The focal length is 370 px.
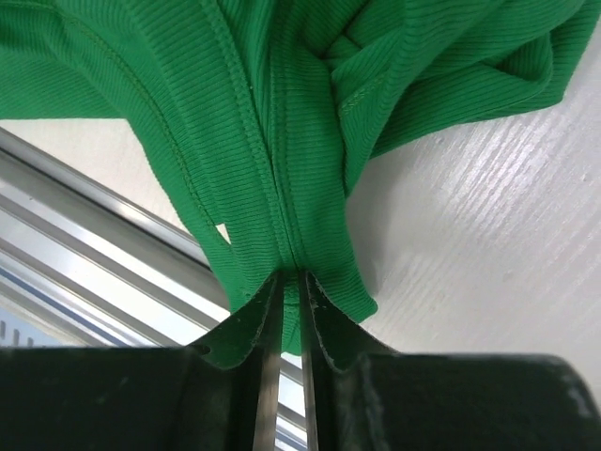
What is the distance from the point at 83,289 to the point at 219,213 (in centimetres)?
13.3

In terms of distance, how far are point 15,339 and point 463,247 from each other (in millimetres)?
288

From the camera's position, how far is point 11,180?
20.0 centimetres

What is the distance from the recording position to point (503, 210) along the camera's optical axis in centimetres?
13.7

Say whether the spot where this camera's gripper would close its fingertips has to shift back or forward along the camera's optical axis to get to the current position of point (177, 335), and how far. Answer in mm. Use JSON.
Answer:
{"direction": "forward", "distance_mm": 59}

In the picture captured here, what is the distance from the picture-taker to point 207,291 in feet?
0.634

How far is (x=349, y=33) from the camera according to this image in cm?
12.1

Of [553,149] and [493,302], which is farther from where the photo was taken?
[493,302]

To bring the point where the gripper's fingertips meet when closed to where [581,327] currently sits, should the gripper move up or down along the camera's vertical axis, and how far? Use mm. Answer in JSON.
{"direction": "down", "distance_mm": 19}

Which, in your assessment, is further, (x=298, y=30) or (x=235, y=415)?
(x=298, y=30)

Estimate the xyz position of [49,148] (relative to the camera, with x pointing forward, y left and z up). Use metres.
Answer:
(0.185, 0.128, 0.040)

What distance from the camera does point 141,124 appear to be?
13.7 cm

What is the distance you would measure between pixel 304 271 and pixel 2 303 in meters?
0.222

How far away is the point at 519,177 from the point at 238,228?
0.339ft

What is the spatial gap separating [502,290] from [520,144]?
0.193ft

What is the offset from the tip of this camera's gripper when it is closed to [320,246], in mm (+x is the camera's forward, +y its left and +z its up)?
(-11, -11, 13)

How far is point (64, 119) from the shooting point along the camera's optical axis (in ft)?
0.577

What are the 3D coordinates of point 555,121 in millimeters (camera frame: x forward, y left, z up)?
(122, -86, 36)

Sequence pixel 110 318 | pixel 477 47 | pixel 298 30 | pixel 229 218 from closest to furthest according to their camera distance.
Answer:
pixel 477 47, pixel 298 30, pixel 229 218, pixel 110 318

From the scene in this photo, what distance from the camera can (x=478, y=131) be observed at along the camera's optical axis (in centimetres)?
12.9

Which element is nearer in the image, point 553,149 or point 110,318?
point 553,149

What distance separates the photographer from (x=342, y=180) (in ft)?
0.426

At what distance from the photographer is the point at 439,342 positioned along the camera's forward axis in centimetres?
16.5

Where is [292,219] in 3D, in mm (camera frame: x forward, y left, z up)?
(129, 3, 3)

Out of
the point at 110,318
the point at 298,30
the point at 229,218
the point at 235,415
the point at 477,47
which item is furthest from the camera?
the point at 110,318

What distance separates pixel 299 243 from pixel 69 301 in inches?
6.61

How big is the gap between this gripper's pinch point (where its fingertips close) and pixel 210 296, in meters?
0.064
